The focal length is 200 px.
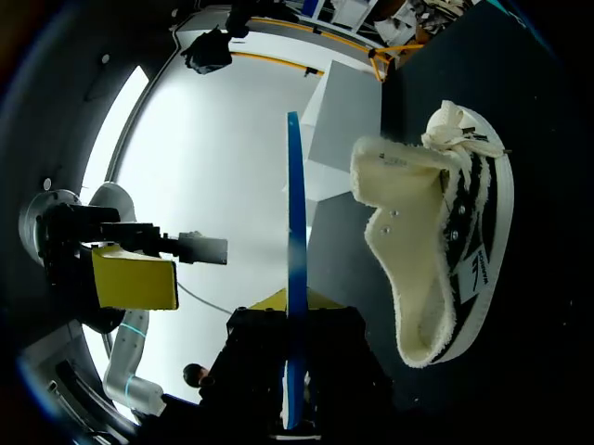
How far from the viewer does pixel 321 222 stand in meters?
0.63

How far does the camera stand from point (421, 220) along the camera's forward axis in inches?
5.97

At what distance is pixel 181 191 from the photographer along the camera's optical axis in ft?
4.58

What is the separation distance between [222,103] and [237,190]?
85.5cm

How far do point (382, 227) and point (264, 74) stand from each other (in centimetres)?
203.5

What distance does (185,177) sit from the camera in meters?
1.40

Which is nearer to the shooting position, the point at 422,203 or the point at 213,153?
the point at 422,203

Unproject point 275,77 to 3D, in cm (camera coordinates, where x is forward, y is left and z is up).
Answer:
(154.6, 22.7, 141.0)

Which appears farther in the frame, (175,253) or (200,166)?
(200,166)

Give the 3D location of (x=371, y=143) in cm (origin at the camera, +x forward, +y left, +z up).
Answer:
(11.1, -4.7, 4.9)

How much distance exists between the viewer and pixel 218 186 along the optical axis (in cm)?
146.6

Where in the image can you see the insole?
[292, 241]

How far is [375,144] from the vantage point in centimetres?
10.9

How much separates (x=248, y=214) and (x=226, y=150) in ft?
1.86

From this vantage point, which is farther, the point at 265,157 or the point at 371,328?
the point at 265,157

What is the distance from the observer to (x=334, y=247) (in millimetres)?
477

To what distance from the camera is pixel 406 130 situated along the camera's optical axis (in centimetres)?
27.8

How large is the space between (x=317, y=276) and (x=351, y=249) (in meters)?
0.18
